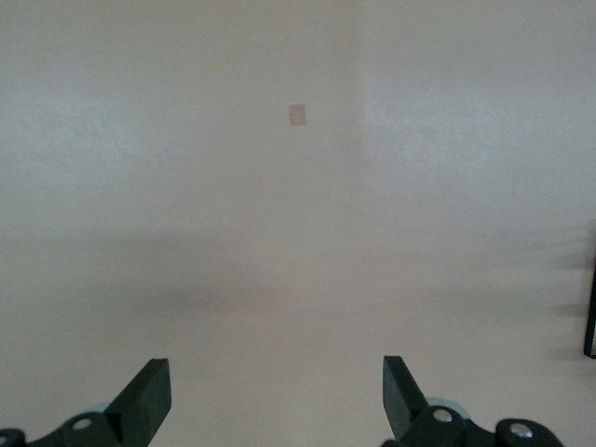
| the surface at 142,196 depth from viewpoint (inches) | 21.7 |
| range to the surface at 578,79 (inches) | 20.7 |
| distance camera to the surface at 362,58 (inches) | 20.6 |
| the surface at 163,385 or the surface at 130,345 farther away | surface at 130,345 |
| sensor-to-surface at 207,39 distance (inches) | 20.5 |
